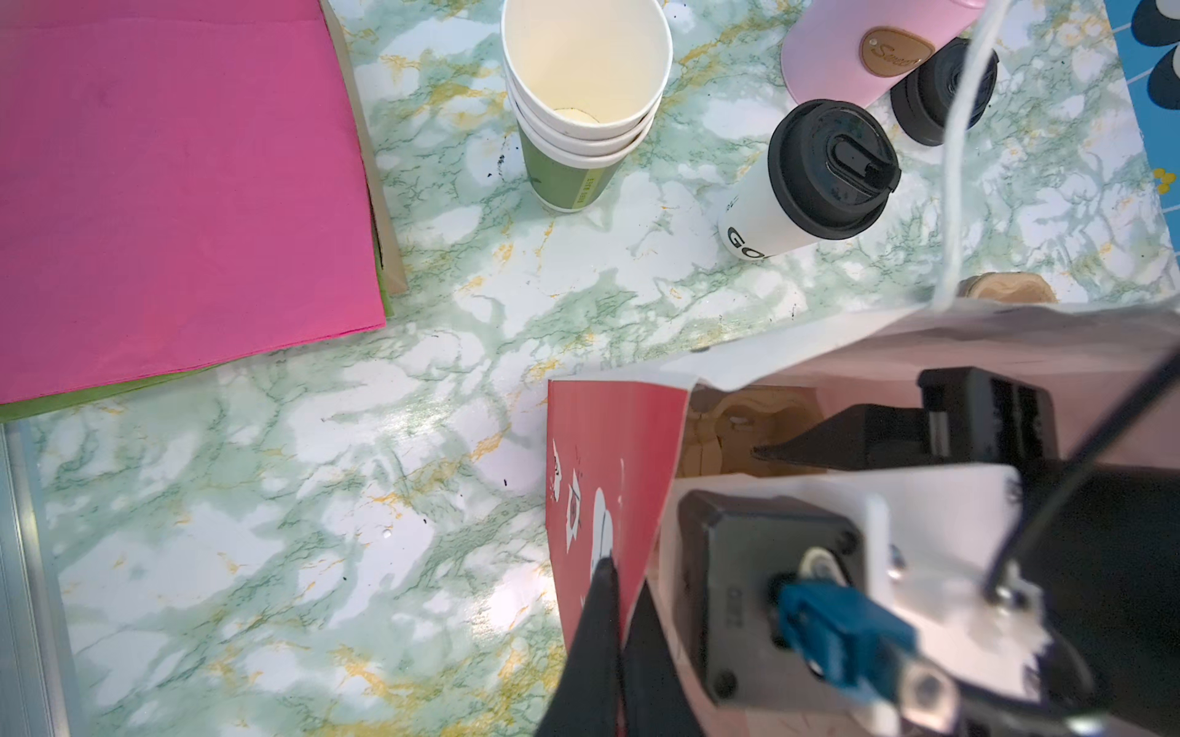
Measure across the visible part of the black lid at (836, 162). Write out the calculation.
Real span ~ 8.2 cm
Opposite edges: (786, 213), (877, 122)
Span in pixels = sqrt((877 - 786)**2 + (213 - 122)**2) = 129 px
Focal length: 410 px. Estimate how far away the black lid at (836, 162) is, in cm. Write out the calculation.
Distance from the camera = focal length * real span / span in pixels = 410 * 8.2 / 129 = 26.1 cm
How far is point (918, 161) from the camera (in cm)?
43.5
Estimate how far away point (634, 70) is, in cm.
24.9
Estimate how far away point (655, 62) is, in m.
0.23
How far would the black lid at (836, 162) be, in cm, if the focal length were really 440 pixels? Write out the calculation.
Distance from the camera = focal length * real span / span in pixels = 440 * 8.2 / 129 = 28.0 cm
